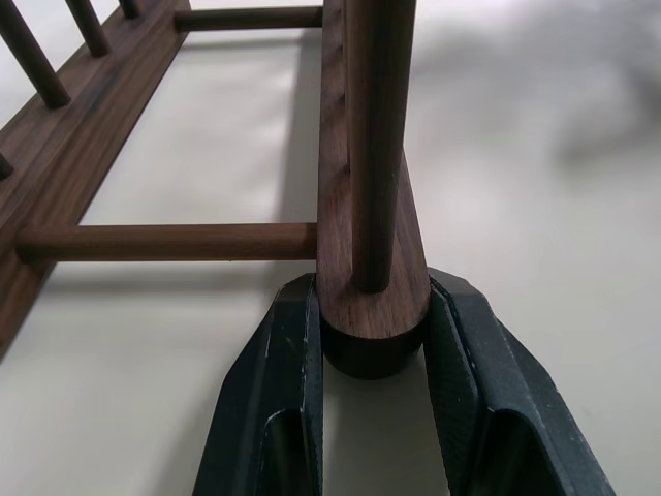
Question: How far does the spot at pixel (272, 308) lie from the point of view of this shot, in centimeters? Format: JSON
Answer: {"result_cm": 7.9}

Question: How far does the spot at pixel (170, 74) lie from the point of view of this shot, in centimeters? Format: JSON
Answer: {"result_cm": 21.3}

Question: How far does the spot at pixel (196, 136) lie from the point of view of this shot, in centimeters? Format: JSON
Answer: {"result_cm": 17.6}

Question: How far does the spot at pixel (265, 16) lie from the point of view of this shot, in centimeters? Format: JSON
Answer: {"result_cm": 21.5}

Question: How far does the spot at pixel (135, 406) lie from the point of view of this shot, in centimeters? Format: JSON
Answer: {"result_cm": 10.3}

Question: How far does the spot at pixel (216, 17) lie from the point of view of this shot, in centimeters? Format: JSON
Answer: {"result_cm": 21.1}

